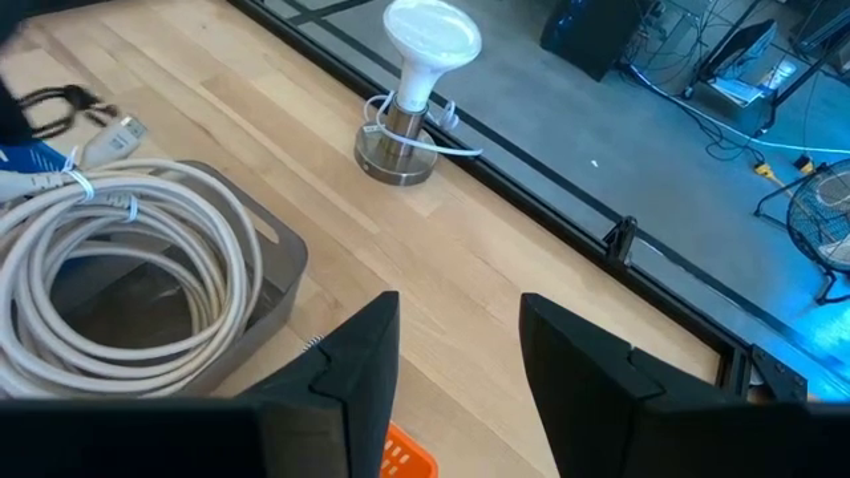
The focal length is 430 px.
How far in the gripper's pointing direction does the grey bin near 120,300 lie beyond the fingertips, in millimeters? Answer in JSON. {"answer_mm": 203}
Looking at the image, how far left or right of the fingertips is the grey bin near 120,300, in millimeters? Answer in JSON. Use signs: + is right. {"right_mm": -250}
